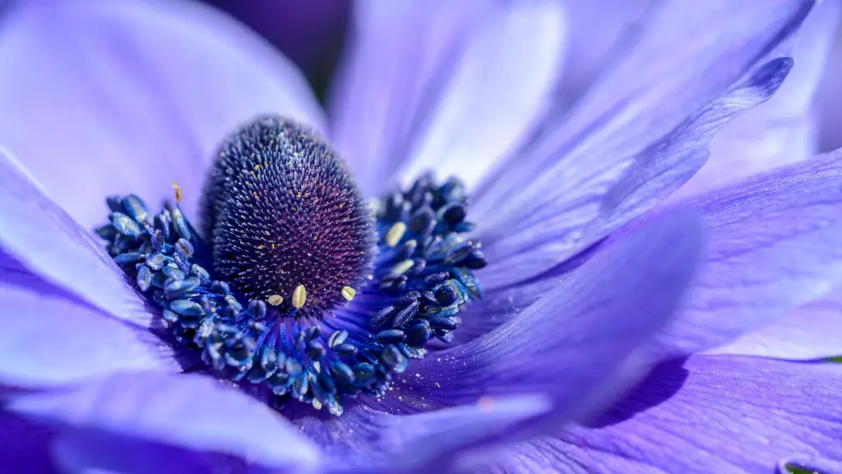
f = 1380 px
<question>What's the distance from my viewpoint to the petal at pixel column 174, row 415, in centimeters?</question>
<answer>roughly 6.7 cm</answer>
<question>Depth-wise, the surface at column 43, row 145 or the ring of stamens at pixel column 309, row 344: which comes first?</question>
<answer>the ring of stamens at pixel column 309, row 344</answer>
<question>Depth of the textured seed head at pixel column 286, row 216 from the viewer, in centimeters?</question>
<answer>roughly 8.9 cm</answer>
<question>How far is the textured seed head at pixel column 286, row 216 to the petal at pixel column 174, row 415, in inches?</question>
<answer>roughly 1.0 in</answer>
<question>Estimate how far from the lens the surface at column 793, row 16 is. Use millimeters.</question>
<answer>roughly 89 mm</answer>
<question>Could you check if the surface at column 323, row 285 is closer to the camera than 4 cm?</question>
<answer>no</answer>
